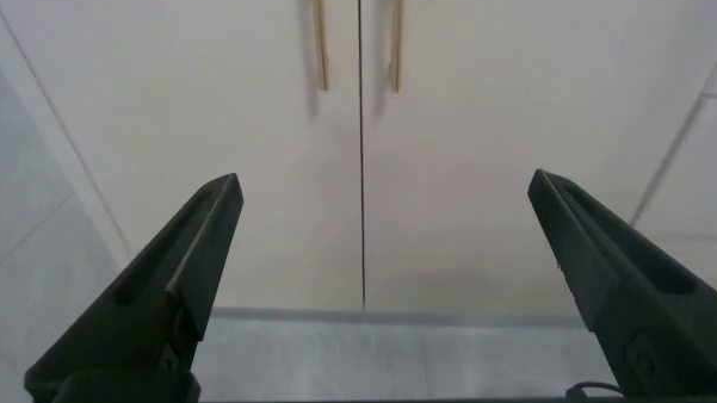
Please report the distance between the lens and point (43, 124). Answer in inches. Maybe 19.8 inches.
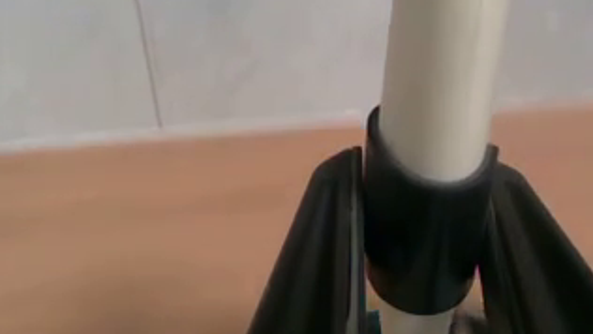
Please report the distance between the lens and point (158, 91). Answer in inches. Maybe 26.1 inches.
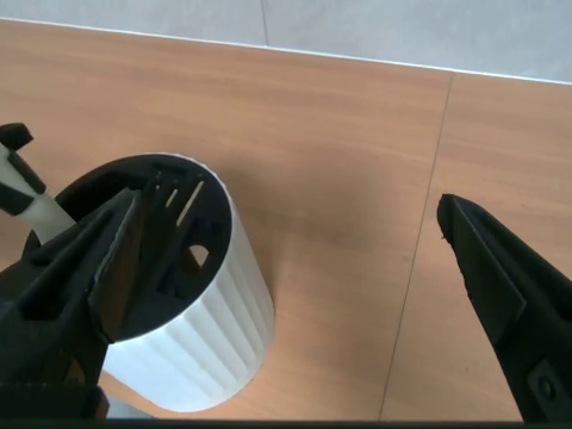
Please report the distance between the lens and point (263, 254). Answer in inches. Maybe 19.2 inches.
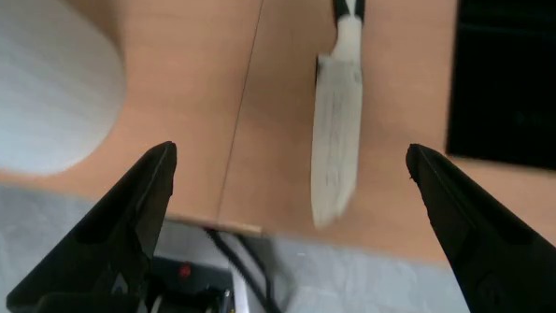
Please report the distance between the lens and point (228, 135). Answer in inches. Maybe 12.7 inches.
